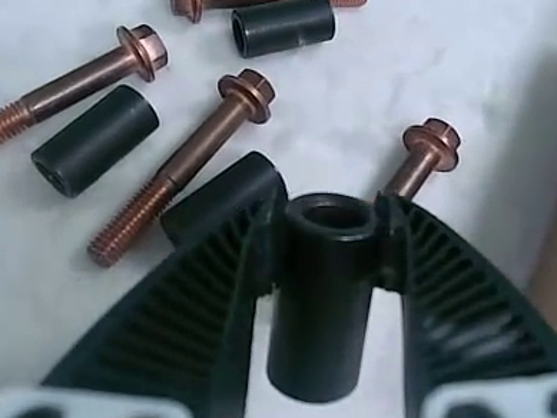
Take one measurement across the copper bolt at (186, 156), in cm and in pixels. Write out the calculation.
True span ~ 7.5 cm
Edge pixels: (89, 254), (266, 77)
Span in pixels = sqrt((266 - 89)**2 + (254 - 77)**2) = 250 px
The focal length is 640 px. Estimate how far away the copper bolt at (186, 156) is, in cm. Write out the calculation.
Distance = focal length * true span / span in pixels = 640 * 7.5 / 250 = 19.2 cm
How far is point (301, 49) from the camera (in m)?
0.243
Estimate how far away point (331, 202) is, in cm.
13.0
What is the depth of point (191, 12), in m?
0.231
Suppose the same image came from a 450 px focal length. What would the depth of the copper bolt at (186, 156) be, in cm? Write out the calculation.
Distance = focal length * true span / span in pixels = 450 * 7.5 / 250 = 13.5 cm
